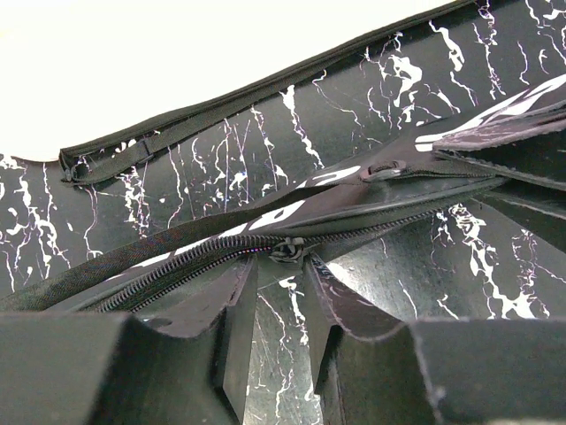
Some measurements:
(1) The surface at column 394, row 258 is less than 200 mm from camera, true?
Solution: Nope
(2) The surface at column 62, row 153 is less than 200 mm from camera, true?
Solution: Nope
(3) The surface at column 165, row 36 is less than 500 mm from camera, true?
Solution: Yep
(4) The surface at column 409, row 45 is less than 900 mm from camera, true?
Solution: Yep
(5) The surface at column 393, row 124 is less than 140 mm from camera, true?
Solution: Nope
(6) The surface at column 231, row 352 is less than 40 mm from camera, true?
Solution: Nope
